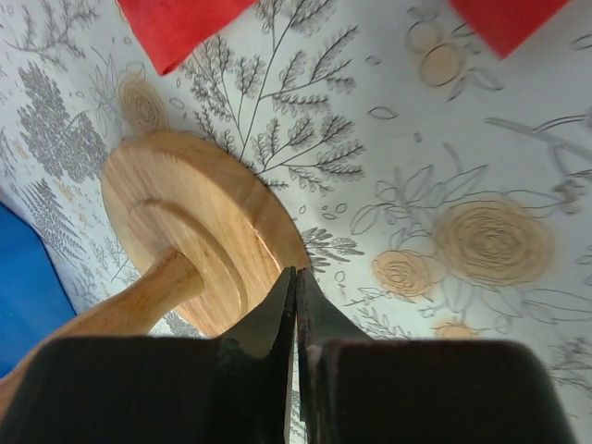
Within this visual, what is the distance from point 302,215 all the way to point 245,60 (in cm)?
7.3

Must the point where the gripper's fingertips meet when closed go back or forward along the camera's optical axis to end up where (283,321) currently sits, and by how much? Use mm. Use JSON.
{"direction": "back", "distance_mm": 60}

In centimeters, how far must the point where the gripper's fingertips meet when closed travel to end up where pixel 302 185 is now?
4.1

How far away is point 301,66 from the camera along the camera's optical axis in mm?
134

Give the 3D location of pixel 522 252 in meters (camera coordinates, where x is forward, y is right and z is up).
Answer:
(0.127, 0.079, -0.009)

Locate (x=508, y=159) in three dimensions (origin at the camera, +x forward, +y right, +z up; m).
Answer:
(0.113, 0.066, 0.021)

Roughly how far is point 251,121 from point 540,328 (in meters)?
0.146

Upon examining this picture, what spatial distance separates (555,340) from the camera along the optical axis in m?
0.139

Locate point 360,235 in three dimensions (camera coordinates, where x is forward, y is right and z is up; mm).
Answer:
(163, 27, -4)

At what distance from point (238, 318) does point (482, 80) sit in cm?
16.9

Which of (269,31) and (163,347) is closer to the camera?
(163,347)

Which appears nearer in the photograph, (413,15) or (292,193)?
(413,15)

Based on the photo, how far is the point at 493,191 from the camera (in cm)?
12.1

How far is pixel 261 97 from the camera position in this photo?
0.151m

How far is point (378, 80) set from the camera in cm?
12.1

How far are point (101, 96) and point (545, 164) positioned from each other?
0.226 metres

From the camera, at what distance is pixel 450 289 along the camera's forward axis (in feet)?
0.499

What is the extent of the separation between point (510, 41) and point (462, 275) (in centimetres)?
8.6

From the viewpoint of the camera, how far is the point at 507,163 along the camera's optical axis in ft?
0.372

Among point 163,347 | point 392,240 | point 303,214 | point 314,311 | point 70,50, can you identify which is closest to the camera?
point 163,347

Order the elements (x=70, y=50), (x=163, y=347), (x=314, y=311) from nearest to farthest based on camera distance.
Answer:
(x=163, y=347), (x=314, y=311), (x=70, y=50)

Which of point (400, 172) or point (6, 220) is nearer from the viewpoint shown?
point (400, 172)

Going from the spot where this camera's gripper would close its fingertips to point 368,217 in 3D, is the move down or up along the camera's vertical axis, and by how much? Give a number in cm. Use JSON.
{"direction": "up", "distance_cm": 2.2}

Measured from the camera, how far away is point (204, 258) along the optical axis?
0.635 feet

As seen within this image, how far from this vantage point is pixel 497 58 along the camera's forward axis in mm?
100

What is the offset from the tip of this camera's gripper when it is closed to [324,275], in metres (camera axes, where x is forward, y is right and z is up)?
(0.041, 0.014, -0.007)
